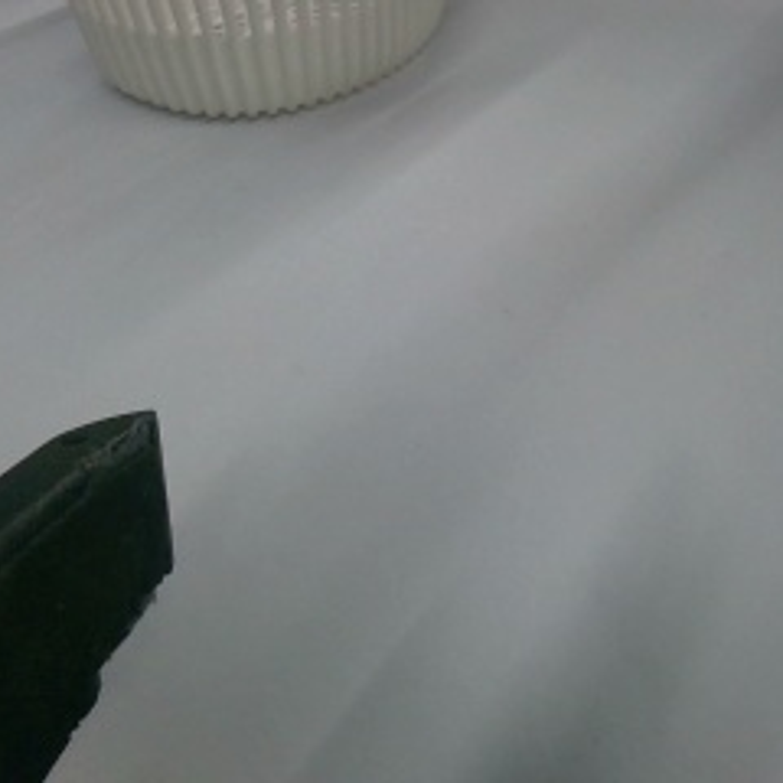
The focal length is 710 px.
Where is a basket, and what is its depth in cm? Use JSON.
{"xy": [259, 53], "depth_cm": 23.5}
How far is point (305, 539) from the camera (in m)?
0.151
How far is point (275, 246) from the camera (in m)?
0.211
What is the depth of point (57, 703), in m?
0.066
